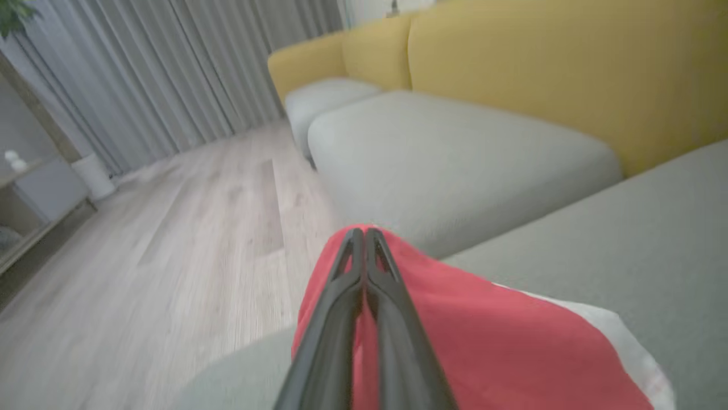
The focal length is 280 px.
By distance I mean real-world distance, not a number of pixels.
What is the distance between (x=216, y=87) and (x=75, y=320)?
2634 mm

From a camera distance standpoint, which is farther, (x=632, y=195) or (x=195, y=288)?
(x=195, y=288)

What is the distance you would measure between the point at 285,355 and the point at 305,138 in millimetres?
1412

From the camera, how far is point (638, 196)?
0.391 m

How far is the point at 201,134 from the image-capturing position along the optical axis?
121.56 inches

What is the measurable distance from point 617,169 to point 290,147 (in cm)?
204.9

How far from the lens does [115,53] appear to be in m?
2.512

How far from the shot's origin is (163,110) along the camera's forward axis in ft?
9.399

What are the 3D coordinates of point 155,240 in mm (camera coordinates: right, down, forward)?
(-1142, 127, 1488)

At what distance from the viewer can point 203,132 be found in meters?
3.085

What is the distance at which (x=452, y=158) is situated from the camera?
2.081 feet

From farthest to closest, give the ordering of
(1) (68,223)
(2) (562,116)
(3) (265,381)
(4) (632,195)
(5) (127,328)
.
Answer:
(1) (68,223), (5) (127,328), (2) (562,116), (4) (632,195), (3) (265,381)

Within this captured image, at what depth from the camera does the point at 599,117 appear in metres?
0.626

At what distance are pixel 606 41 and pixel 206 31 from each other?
332.5 centimetres

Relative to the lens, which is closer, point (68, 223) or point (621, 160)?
point (621, 160)

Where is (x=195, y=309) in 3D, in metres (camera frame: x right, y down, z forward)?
(-0.599, 0.328, 0.973)

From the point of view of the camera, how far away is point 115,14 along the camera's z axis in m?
2.383
